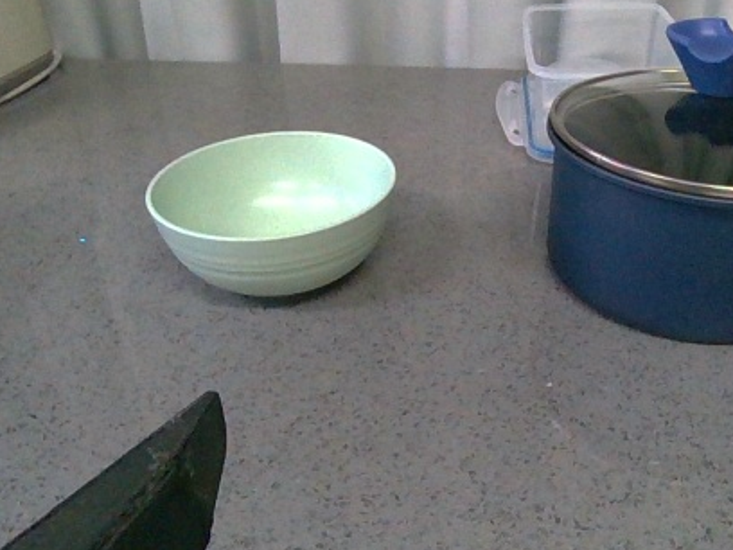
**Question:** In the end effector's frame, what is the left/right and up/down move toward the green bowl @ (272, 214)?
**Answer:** left 11.9 cm; down 13.6 cm

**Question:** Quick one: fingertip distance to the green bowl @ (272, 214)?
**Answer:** about 37.2 cm

